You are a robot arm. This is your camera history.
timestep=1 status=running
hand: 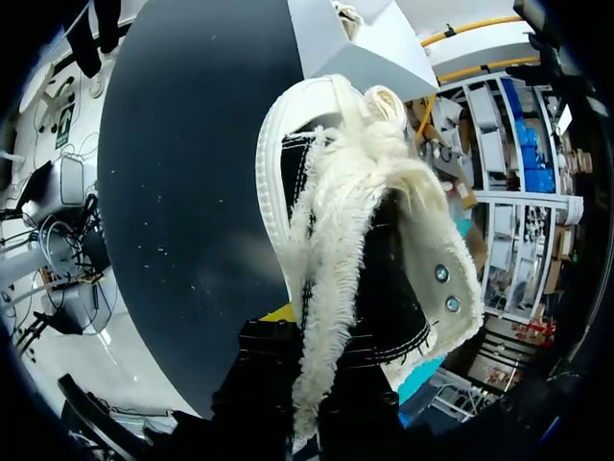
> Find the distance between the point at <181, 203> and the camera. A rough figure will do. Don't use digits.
Twenty-five centimetres
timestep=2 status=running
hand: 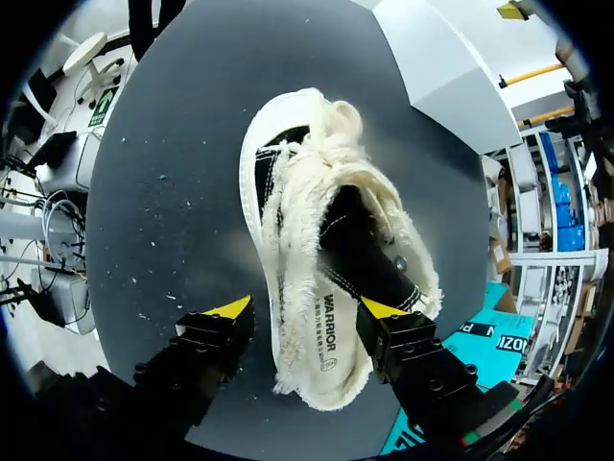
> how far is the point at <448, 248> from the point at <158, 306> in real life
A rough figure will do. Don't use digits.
Thirty-six centimetres
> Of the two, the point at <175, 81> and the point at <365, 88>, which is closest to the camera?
The point at <175, 81>
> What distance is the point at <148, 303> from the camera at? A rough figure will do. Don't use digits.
Twelve centimetres
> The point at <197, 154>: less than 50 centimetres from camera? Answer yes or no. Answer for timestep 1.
Yes
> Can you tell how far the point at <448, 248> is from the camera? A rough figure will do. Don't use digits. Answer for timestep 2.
Twenty-six centimetres
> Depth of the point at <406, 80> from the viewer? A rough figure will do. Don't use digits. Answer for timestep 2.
Twenty-four centimetres
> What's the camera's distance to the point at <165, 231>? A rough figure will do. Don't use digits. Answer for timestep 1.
Twenty-four centimetres
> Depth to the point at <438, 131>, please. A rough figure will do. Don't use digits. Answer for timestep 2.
Twenty-seven centimetres
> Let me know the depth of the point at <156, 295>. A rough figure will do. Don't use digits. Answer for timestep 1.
Twenty-four centimetres
